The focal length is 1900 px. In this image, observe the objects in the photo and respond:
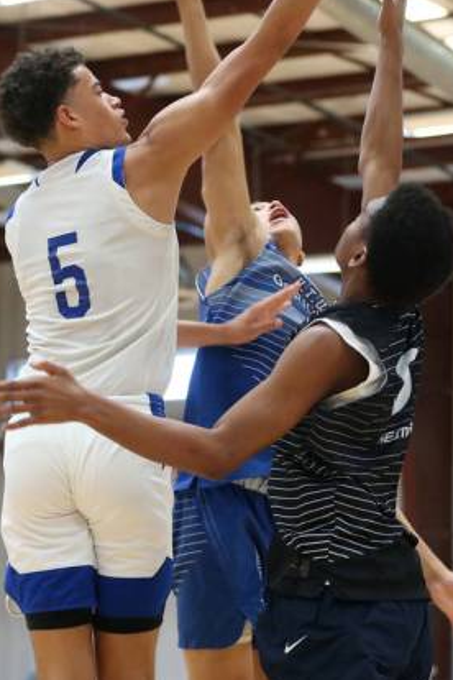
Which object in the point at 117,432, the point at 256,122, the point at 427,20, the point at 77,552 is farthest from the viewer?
the point at 256,122

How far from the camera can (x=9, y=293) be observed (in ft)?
89.6

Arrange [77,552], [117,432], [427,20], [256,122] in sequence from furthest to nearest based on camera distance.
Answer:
[256,122], [427,20], [77,552], [117,432]

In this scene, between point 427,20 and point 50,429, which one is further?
point 427,20

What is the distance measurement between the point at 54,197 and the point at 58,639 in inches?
44.7

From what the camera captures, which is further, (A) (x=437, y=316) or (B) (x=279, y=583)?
(A) (x=437, y=316)

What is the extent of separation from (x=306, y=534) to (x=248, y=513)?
3.61 ft

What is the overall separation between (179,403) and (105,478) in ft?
60.2

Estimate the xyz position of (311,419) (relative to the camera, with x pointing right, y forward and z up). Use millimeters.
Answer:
(193, 4330, -182)

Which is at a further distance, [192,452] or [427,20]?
[427,20]

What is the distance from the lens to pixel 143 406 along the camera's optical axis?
4.81 m

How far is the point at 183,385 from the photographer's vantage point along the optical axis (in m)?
22.4

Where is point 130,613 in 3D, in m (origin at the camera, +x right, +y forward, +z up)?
(-0.24, 4.84, -0.70)

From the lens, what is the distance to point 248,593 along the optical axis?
17.6 feet

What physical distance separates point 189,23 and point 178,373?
57.2ft

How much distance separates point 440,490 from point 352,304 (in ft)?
64.3

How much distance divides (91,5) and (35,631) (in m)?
14.3

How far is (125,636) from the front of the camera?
485cm

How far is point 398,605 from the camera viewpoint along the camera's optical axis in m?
4.40

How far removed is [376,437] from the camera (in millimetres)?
4365

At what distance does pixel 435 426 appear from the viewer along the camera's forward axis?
78.5ft

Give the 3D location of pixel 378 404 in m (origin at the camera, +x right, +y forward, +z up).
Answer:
(0.35, 4.31, -0.15)

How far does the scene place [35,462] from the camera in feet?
15.8
